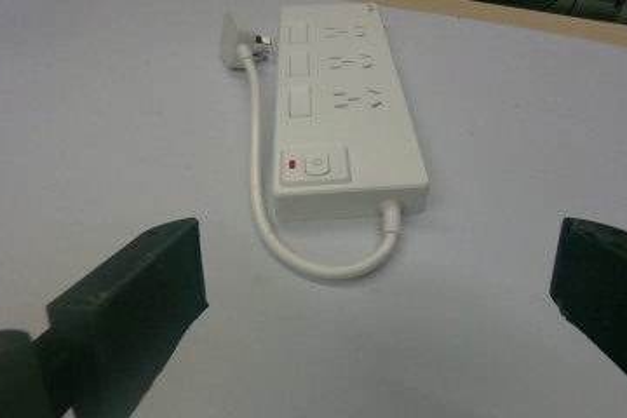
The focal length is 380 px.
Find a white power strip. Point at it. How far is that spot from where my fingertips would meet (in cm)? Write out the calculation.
Where the fingertips would meet: pixel (370, 230), depth ≈ 11.2 cm
White power strip: pixel (347, 112), depth ≈ 24.1 cm
Forward = object depth - fingertip depth = 24.1 - 11.2 = 12.9 cm
Right of the fingertips ≈ -0.5 cm
Down from the fingertips ≈ -6.8 cm
Total distance = √(forward² + right² + down²) = √(12.9² + (-0.5)² + (-6.8)²) = 14.6 cm
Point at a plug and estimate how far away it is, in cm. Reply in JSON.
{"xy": [237, 35], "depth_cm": 29.0}
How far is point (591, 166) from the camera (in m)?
0.245
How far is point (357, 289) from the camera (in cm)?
19.3
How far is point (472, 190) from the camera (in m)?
0.233
